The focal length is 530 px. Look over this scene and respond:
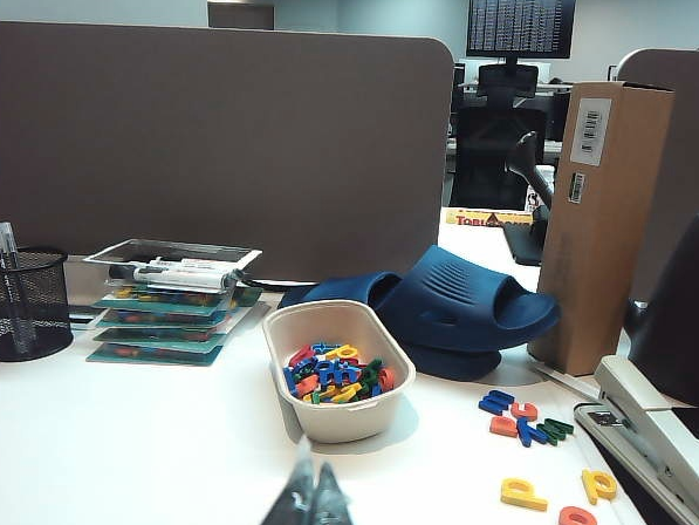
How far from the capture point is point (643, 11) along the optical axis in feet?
11.371

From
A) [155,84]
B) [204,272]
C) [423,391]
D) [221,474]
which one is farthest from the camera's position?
[155,84]

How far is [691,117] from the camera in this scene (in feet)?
2.105

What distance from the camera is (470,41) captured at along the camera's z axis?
11.790ft

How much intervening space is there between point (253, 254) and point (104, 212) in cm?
24.8

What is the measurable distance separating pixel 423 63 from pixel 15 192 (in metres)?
0.567

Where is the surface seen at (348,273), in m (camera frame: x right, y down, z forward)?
(-0.002, 0.016, 0.747)

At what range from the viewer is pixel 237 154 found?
69.9cm

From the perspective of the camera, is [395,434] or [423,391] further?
[423,391]

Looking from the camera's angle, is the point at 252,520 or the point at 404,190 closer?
the point at 252,520

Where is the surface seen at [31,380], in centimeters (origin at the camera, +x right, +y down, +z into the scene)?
(-30.4, 11.3, 51.8)

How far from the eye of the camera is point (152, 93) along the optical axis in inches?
26.79

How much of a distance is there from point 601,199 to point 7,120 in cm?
72.2

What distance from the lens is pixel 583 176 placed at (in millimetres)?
516

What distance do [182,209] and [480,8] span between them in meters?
3.408

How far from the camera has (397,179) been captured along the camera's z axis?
2.289 feet

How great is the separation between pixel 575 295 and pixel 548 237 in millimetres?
72

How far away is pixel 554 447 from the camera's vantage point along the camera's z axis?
43.8 cm

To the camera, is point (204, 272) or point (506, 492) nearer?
point (506, 492)

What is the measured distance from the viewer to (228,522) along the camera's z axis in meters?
0.352

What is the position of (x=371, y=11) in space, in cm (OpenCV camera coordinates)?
(16.1, -180.7, 386.3)

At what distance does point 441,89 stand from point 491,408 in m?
0.389

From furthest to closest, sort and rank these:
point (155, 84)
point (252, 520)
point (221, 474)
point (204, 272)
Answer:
1. point (155, 84)
2. point (204, 272)
3. point (221, 474)
4. point (252, 520)
